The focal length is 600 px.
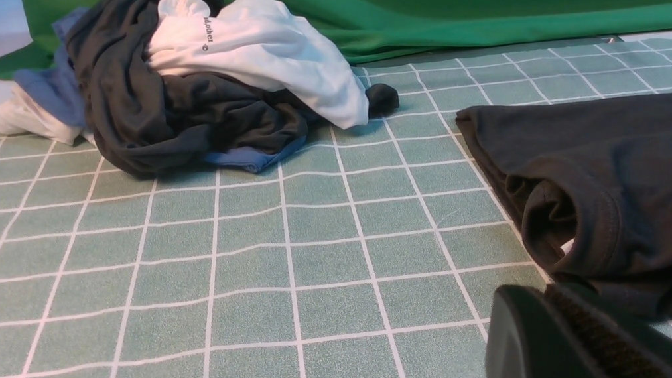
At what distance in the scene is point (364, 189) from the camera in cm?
42.9

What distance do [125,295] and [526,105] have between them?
0.36m

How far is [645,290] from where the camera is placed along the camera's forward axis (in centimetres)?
30.8

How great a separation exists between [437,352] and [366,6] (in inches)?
16.55

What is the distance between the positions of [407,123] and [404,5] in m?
0.19

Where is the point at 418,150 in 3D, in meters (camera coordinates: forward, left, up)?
(0.470, -0.065, 0.030)

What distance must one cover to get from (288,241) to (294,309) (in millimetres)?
60

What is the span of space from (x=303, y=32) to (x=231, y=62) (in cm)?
10.3

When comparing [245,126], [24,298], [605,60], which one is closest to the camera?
[24,298]

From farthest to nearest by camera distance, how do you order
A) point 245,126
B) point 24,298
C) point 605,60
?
point 605,60
point 245,126
point 24,298

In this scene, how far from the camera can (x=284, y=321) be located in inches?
12.93

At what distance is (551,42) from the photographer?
2.080ft

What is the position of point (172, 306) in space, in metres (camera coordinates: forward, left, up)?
(0.340, 0.093, -0.067)

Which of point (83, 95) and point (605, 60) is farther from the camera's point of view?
point (605, 60)

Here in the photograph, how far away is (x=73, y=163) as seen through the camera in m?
0.48

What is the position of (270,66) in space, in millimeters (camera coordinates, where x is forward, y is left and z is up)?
(453, 50, 93)

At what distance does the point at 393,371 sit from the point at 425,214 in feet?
0.43

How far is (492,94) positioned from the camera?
0.54 meters

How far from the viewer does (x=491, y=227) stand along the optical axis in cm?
38.8

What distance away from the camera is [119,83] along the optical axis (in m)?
0.43

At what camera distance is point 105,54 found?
0.45m

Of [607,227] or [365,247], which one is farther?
[365,247]

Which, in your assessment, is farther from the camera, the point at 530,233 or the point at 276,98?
the point at 276,98
